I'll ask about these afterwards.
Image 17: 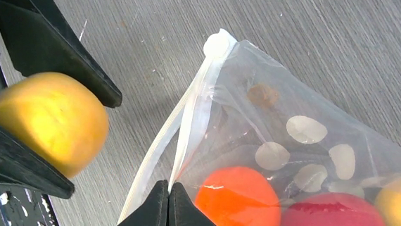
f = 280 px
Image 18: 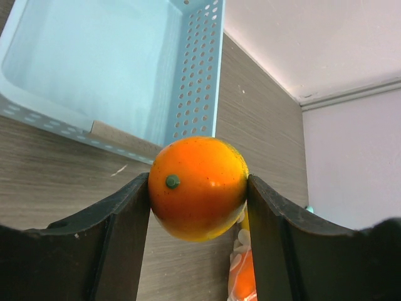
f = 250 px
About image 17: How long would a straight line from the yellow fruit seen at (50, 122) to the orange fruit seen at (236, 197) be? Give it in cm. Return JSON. {"estimate_cm": 15.1}
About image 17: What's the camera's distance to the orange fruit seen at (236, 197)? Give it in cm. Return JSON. {"estimate_cm": 22.4}
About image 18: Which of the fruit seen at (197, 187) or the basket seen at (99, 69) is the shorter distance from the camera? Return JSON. {"estimate": "fruit"}
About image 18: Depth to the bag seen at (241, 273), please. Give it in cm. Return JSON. {"estimate_cm": 35.5}
